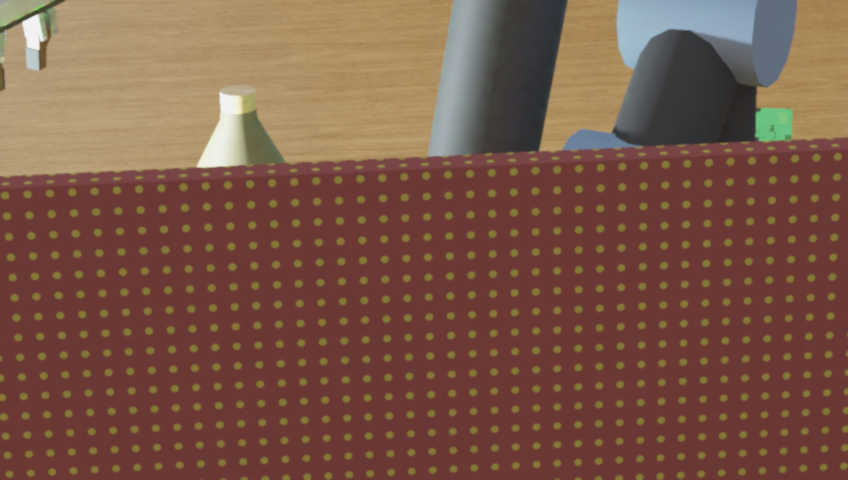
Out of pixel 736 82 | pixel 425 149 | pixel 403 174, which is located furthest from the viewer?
pixel 425 149

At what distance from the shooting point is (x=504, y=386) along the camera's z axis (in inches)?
54.28

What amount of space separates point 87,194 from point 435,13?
164.33 inches

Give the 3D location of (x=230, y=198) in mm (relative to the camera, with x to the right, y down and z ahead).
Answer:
(-107, -23, 1323)

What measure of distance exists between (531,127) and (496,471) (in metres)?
0.415

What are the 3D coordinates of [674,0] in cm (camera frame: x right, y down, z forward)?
(17.1, -16.4, 162.7)

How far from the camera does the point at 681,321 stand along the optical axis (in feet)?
4.501

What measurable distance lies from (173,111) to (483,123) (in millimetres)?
3159

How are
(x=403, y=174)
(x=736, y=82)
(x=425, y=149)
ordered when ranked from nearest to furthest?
(x=403, y=174), (x=736, y=82), (x=425, y=149)

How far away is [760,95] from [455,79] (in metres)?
3.196

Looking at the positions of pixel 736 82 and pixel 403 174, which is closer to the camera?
pixel 403 174

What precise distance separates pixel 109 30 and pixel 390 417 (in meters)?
4.103

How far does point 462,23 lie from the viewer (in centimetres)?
171.9

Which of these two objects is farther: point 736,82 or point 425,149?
point 425,149

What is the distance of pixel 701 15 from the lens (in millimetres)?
1620

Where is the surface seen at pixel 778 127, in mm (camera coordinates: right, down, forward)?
(301, -96, 2023)

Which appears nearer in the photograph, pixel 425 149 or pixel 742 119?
pixel 742 119

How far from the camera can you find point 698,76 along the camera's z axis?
63.61 inches

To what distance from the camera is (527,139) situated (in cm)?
175.3

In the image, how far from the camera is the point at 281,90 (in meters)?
4.954

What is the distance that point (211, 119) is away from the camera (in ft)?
15.713

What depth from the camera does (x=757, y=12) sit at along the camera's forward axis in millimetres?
1607

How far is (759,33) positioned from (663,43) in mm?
65
